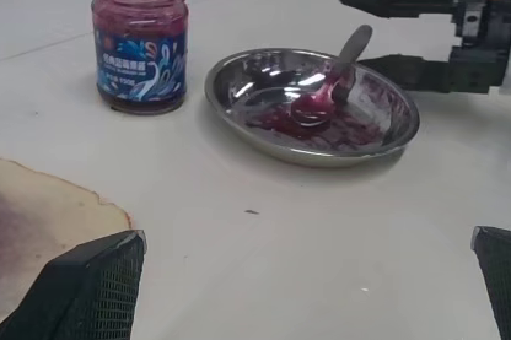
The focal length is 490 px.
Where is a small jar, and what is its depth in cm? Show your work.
Position in the image: (139, 6)
Opposite edges: (95, 37), (186, 37)
Size in pixels = 186 - 95 = 91 px
True size ~ 5.4 cm
Depth = focal length * true size / size in pixels = 490 * 5.4 / 91 = 29.1 cm
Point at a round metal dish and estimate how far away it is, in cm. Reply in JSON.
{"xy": [251, 84], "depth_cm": 34.4}
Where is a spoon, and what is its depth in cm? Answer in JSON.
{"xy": [311, 108], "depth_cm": 34.4}
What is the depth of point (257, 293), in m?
0.22
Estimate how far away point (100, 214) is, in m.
0.23
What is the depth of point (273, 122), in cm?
32.7
